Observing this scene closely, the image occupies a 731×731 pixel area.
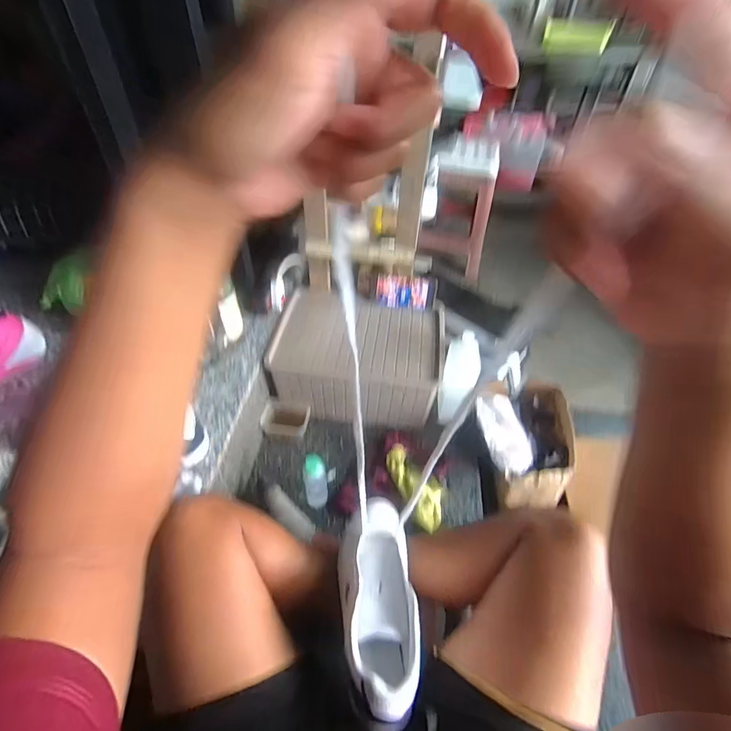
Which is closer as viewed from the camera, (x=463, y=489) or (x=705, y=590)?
(x=705, y=590)

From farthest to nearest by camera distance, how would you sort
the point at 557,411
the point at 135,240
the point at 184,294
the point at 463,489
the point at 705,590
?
the point at 557,411 > the point at 463,489 > the point at 705,590 > the point at 184,294 > the point at 135,240

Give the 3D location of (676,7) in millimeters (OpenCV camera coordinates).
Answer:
(90, -104, 118)

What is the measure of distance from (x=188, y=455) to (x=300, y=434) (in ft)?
0.99

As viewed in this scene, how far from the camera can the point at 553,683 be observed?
0.49 metres

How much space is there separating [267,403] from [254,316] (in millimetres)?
206

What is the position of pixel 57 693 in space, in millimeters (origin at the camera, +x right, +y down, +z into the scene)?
(-148, 158, 192)

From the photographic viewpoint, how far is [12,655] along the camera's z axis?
188 mm

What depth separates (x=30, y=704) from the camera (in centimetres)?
18.2

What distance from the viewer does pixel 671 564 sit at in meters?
0.27

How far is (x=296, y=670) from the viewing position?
52.2cm

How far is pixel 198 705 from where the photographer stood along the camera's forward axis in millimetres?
470

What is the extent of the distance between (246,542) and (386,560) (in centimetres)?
20.7

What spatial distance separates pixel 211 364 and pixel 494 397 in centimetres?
61.5

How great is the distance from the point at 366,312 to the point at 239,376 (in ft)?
1.16

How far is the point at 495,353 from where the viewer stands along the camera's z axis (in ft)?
3.43

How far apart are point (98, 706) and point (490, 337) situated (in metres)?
1.01

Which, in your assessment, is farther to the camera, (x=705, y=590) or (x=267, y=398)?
(x=267, y=398)

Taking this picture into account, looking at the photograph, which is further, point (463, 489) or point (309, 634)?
point (463, 489)

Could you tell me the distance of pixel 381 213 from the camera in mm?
1041

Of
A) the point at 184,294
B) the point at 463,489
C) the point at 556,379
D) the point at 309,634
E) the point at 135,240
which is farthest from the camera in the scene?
the point at 556,379

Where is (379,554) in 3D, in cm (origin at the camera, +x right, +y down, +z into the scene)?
(2.0, 28.5, 61.7)

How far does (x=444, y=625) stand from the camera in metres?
0.66
